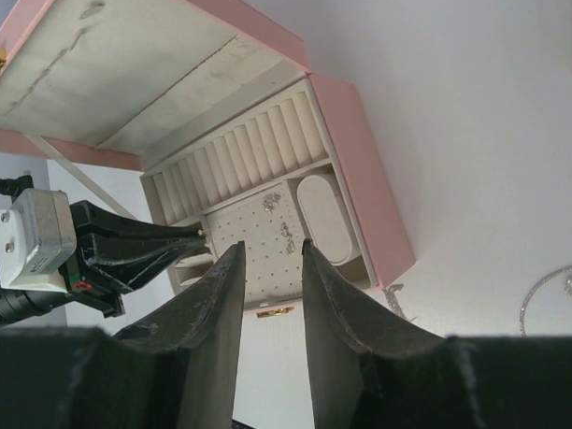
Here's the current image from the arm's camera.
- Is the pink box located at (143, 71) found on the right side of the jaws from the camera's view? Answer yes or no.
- No.
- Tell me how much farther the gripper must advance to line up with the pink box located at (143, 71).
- Approximately 7 in.
